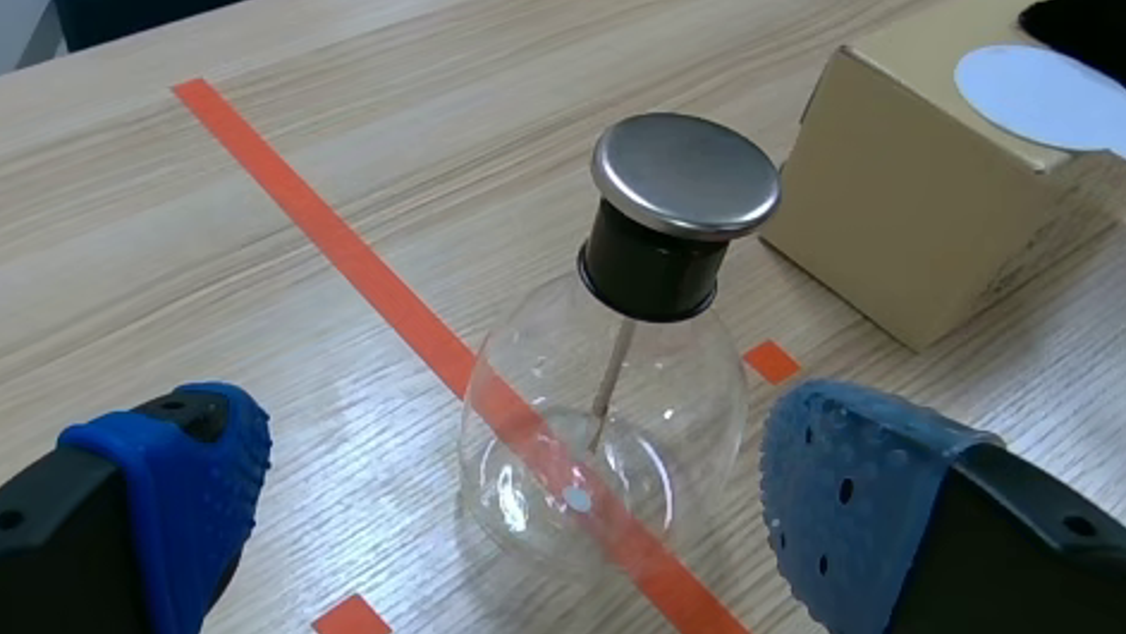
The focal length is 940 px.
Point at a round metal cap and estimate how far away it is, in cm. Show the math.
Pixel: (684, 175)
Edges: (594, 154), (777, 200)
Span in the image = sqrt((777 - 594)^2 + (200 - 154)^2) = 189 px
Physical span: about 4.8 cm
Distance = focal length * physical span / span in the image = 940 * 4.8 / 189 = 23.9 cm
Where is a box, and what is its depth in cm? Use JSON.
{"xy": [923, 211], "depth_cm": 38.4}
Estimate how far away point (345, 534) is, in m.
0.34
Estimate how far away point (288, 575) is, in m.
0.33
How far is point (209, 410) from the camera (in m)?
0.12
